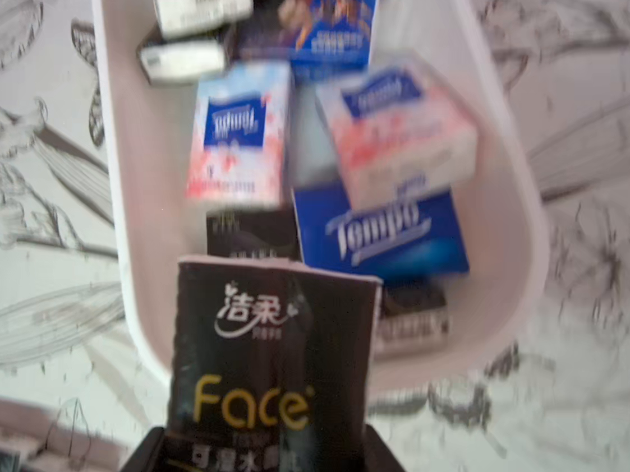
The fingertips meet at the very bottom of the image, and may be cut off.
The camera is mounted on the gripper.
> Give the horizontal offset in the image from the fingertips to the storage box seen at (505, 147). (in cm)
Right 9.4 centimetres.
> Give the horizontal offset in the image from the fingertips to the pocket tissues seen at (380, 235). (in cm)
Right 5.5 centimetres.
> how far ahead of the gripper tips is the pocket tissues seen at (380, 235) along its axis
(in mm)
95 millimetres.
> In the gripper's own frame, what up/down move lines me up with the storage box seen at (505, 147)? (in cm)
Up 5.0 centimetres.
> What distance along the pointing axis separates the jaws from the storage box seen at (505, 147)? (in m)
0.082 metres.
